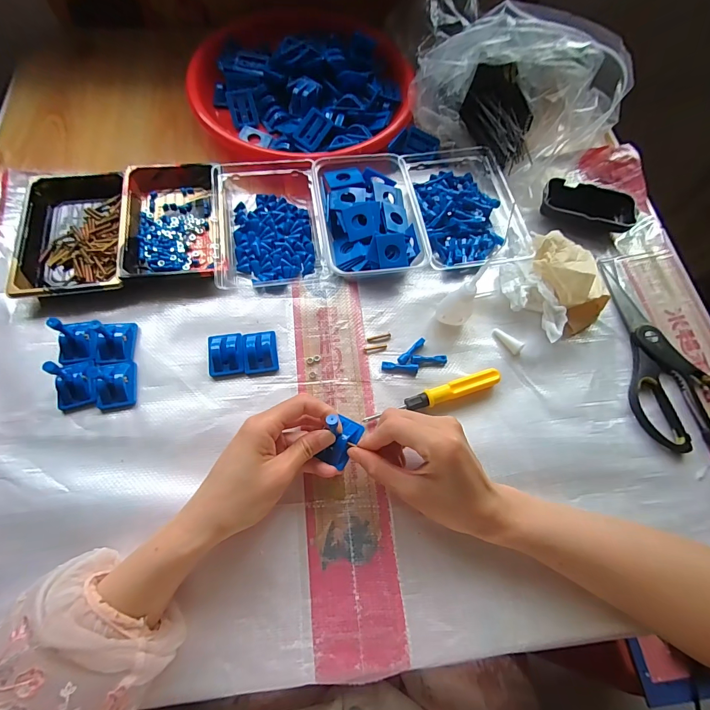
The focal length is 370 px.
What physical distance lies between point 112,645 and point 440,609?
0.772 ft

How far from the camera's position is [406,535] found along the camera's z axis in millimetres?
318

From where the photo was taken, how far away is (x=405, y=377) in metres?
0.38

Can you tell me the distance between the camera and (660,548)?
0.28 metres

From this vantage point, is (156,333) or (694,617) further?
(156,333)

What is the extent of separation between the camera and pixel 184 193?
457 mm

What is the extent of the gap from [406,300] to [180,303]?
0.25 metres

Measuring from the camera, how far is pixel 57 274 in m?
0.40

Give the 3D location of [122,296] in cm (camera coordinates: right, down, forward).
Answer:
(-24.6, -6.1, 38.4)

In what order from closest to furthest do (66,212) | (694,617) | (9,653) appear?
(9,653), (694,617), (66,212)

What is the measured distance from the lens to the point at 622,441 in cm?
36.1

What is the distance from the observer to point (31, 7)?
78.4cm

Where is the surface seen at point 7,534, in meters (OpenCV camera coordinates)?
(-0.293, 0.152, 0.299)

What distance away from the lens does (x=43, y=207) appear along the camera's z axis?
430 mm

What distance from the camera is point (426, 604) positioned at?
296mm

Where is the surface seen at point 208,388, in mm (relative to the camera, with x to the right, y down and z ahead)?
(-146, 34, 361)

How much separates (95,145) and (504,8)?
0.54 metres

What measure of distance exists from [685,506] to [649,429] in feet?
0.24

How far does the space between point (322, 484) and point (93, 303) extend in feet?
0.99

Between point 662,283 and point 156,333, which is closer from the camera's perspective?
point 156,333

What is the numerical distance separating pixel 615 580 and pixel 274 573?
27.0 centimetres

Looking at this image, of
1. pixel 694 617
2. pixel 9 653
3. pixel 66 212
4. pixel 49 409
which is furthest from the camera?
pixel 66 212

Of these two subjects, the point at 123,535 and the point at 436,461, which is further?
the point at 123,535
